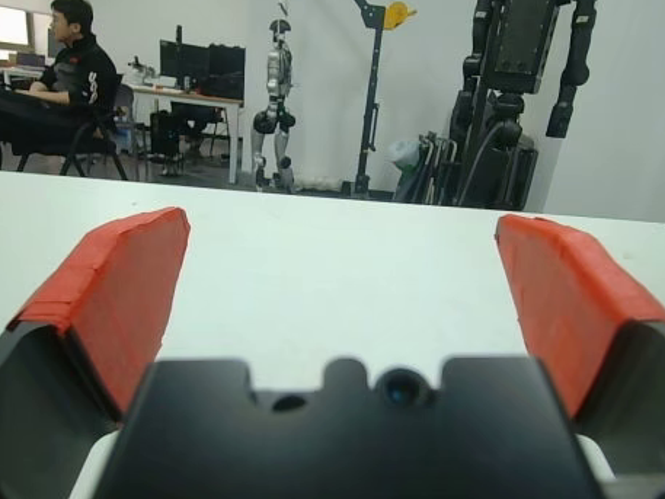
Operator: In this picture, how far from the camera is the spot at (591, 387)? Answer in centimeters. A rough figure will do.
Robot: 8 cm
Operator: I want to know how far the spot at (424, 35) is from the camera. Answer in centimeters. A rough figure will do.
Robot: 279 cm
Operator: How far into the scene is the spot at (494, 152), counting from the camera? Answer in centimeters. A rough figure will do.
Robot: 187 cm
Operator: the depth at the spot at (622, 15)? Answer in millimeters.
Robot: 2306 mm
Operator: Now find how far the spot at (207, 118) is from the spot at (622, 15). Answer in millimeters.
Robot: 2604 mm
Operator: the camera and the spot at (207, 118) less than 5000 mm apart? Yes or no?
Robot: yes
